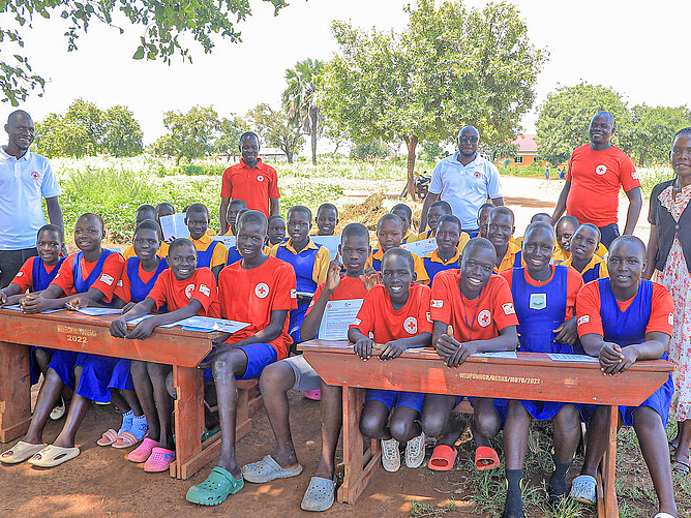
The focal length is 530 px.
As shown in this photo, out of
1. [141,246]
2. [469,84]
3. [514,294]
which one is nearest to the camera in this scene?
[514,294]

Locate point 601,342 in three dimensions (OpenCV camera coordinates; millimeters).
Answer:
(1341, 439, 2731)

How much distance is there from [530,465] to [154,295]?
8.86ft

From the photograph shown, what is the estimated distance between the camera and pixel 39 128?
39.0 m

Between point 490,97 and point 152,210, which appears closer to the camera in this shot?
point 152,210

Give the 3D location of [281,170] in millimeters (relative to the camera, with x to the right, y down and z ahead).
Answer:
(-3712, -5202, 30941)

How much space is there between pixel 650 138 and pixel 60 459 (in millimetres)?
49410

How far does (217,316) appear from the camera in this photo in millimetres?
3680

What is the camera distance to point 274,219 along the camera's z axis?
507 cm

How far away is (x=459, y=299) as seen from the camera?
10.2ft

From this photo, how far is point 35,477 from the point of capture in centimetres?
322

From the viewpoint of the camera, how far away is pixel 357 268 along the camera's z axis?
3767 millimetres

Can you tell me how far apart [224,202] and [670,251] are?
15.0 feet

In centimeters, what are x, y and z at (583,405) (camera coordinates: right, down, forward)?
(129, 79, 281)

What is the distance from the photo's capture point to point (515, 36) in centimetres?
1663

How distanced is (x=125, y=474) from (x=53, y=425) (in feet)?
3.41

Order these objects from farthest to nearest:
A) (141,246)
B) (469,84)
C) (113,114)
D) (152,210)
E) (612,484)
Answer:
1. (113,114)
2. (469,84)
3. (152,210)
4. (141,246)
5. (612,484)

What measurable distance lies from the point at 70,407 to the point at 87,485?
2.07 ft

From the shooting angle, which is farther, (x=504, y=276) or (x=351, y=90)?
(x=351, y=90)

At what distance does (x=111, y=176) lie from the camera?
1545cm

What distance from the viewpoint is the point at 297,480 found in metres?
3.18

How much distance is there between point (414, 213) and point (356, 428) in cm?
1121
